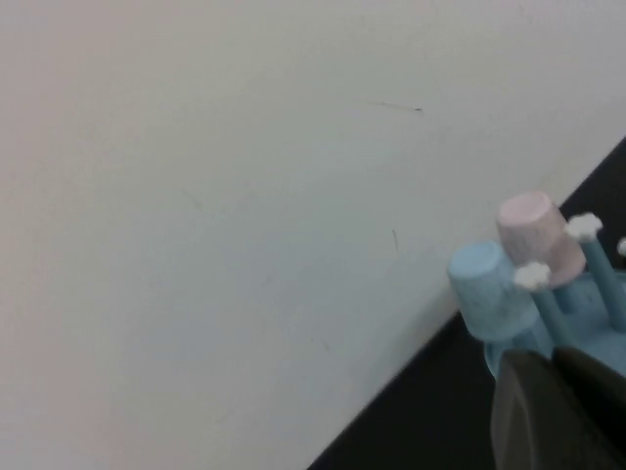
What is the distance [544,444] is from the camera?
82 mm

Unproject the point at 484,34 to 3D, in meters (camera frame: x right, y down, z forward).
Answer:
(0.205, -0.250, 0.727)

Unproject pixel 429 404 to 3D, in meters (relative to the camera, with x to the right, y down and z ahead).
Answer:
(0.133, 0.191, 0.694)

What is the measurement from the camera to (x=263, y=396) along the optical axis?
666mm

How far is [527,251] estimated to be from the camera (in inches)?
22.18

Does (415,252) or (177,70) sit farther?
(415,252)

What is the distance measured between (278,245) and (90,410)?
0.800 feet

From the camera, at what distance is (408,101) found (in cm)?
68.9

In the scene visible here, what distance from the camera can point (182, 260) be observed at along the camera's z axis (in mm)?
589

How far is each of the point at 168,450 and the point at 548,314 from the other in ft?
1.316

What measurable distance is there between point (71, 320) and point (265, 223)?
0.208 m

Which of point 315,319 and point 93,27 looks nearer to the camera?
point 93,27

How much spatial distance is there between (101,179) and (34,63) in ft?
0.353

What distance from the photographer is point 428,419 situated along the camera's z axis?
67.6 centimetres

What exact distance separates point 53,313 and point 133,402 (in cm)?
12.1

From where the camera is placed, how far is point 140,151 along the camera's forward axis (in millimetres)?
547

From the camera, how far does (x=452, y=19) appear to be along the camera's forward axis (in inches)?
27.47

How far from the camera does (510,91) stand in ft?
2.511

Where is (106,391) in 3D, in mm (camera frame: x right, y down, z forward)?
(-200, 144, 574)

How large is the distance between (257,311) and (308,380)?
0.114 m
